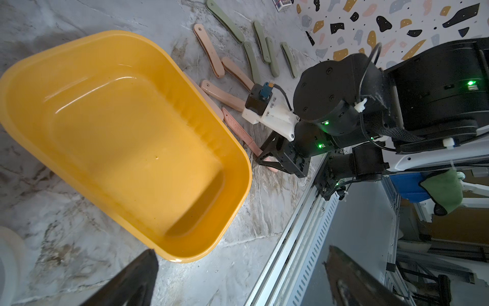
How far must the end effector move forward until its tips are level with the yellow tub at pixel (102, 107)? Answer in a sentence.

Counting only the direction the gripper points, the yellow tub at pixel (102, 107) is ahead of the jaw tips by 15.8 centimeters.

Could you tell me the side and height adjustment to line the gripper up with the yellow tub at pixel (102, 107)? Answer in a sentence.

For the TCP to aim directly at the yellow tub at pixel (102, 107), the required in-plane correction is 17.5 centimeters to the left and 4.4 centimeters up.

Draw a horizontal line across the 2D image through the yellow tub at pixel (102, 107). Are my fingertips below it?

Yes.

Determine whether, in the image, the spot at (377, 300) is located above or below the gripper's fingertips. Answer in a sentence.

In the image, the spot at (377, 300) is below the gripper's fingertips.

